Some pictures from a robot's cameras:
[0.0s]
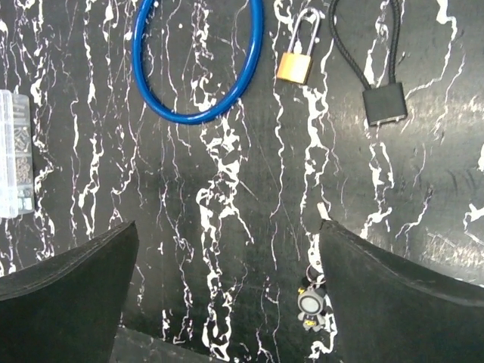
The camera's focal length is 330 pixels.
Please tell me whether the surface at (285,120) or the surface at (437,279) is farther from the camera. The surface at (285,120), by depth.
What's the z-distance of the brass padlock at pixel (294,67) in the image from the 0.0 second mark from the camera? Around 33.2 centimeters.
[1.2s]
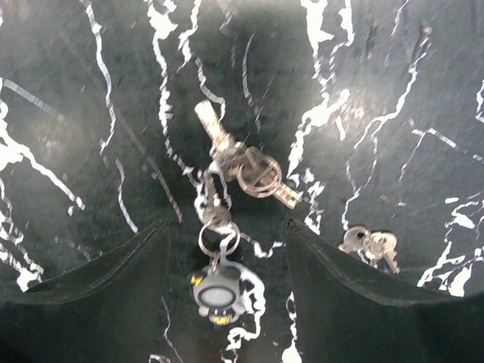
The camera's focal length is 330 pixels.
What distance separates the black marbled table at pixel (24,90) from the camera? Roughly 15.2 centimeters from the viewpoint.
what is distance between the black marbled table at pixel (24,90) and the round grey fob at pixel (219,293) They're about 14.2 centimeters apart.
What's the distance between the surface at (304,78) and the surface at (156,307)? approx 11.5 centimeters
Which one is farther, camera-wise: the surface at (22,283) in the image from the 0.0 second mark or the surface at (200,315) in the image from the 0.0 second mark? The surface at (200,315) in the image from the 0.0 second mark is further away.
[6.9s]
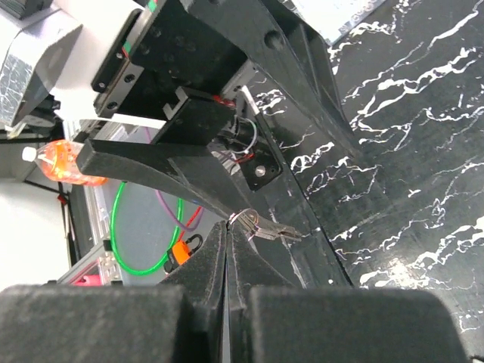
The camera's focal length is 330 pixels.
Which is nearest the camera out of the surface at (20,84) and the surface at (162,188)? The surface at (20,84) is the nearer one.
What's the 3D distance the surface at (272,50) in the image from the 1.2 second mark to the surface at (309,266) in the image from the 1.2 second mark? 9.3 centimeters
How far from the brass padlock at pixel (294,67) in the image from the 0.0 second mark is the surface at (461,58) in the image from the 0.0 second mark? Around 14.3 centimeters.
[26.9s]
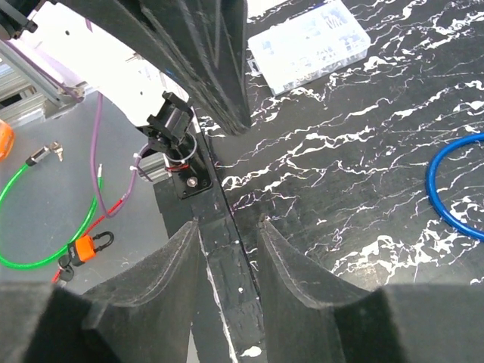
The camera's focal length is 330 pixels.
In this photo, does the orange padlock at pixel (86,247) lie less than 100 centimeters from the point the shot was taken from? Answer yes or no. Yes.
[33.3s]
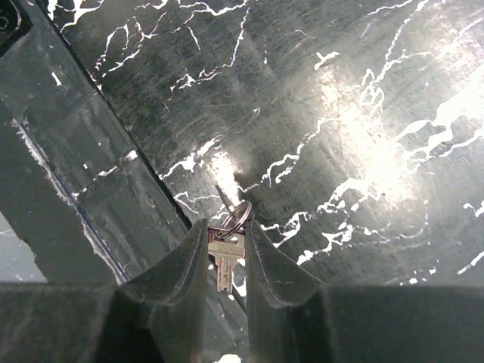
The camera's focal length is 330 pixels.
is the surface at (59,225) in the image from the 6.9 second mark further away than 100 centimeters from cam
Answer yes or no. Yes.
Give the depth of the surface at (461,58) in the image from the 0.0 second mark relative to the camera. Somewhere near 28.5 centimeters.
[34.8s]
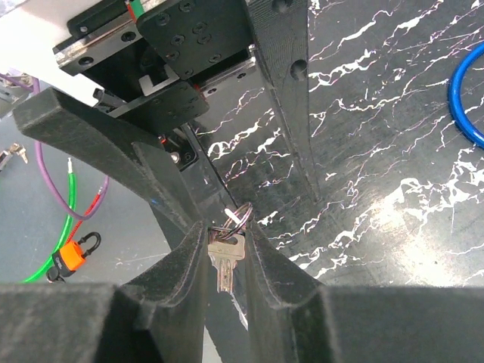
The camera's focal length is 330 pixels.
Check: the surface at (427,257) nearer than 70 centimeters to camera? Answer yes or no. Yes.
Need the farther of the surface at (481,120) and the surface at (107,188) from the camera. Looks like the surface at (107,188).
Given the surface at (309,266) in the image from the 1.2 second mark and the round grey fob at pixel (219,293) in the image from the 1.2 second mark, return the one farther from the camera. The round grey fob at pixel (219,293) in the image from the 1.2 second mark is further.
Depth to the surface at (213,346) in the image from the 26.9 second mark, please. I'd estimate 49.3 centimeters.
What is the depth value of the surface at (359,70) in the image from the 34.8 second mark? Its depth is about 47.3 centimeters.
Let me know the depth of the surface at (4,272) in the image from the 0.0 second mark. About 59.5 centimeters.
